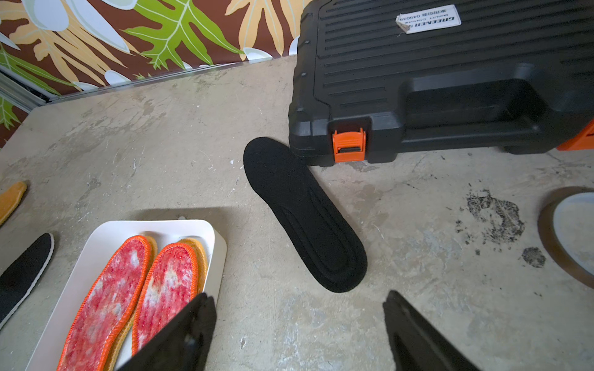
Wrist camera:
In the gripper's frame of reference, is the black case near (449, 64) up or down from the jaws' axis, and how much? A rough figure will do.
The gripper should go 10 centimeters up.
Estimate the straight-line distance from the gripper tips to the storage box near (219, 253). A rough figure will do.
About 18 centimeters from the storage box near (219, 253).
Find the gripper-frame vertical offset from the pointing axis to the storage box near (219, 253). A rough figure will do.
It's 9 centimeters down.
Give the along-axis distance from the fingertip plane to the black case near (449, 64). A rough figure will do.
19 centimeters in the pointing direction.
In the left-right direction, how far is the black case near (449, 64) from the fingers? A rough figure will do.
Something like 16 centimeters right.
